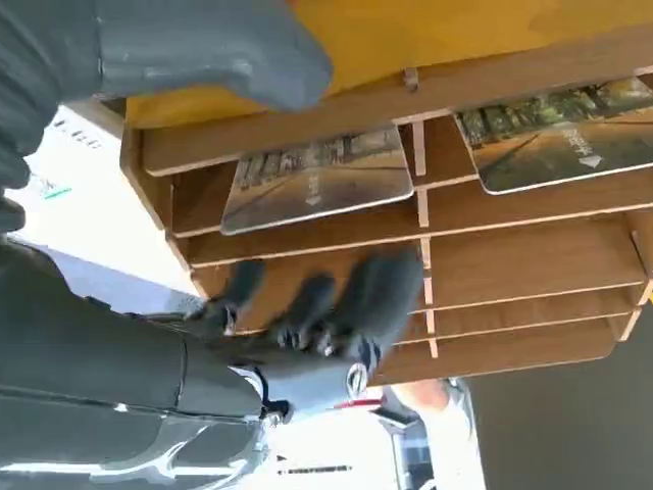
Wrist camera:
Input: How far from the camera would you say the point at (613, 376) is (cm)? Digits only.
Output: 30.4
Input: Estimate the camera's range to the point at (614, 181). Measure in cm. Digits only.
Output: 17.8
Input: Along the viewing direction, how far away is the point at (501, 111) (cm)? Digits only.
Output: 13.7
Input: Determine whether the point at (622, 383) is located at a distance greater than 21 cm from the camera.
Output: yes
